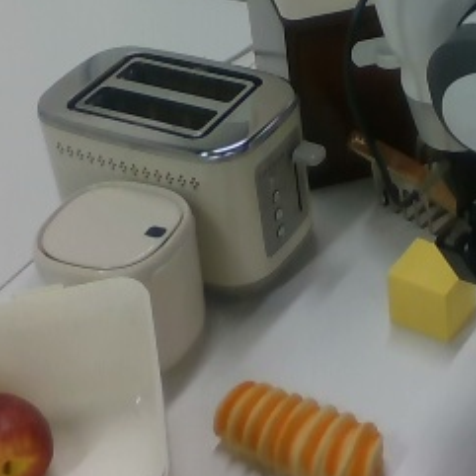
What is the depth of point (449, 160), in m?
0.942
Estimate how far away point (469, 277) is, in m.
0.990
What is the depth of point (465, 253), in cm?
95.3
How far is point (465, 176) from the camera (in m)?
0.938
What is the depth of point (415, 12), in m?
0.845
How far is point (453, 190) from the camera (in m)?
0.961
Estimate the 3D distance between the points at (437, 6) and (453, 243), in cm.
21.3
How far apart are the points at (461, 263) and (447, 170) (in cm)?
7.9
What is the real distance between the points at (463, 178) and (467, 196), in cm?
1.8
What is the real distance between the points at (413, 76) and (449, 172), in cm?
9.9
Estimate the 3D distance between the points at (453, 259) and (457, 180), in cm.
7.1
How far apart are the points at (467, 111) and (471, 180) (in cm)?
18.8
